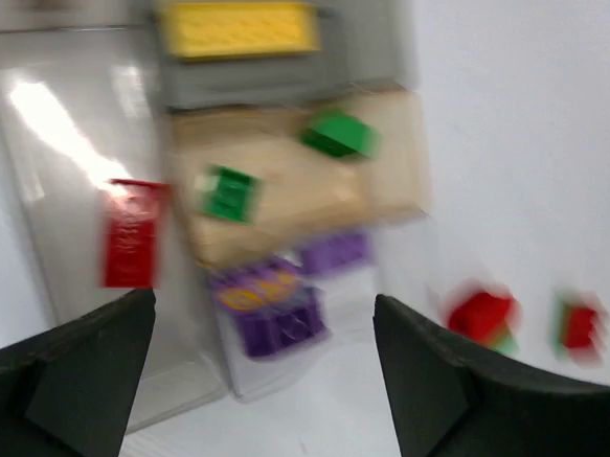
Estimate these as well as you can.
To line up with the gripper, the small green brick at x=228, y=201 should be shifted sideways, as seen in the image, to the right.
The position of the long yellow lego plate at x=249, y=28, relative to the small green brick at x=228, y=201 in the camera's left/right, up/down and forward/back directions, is 14 mm to the right, 111 mm up and 8 mm back.
